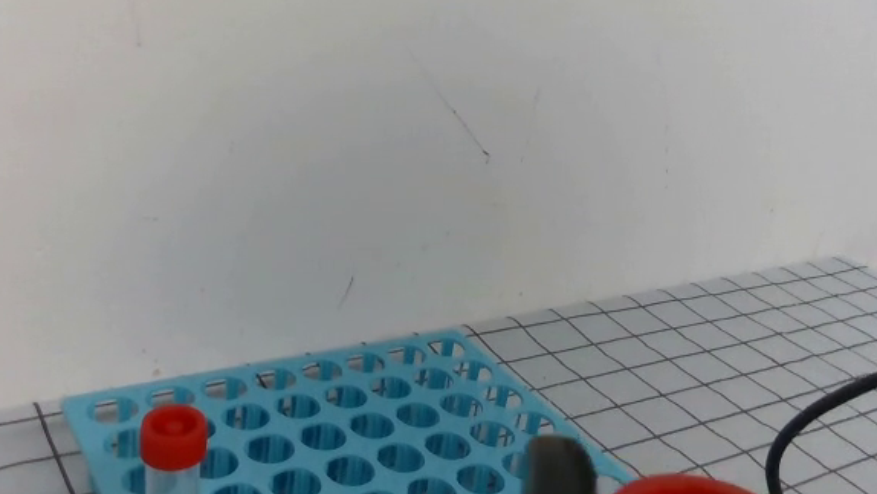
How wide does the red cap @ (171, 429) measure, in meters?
0.030 m

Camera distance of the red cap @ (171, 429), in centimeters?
44.6 cm

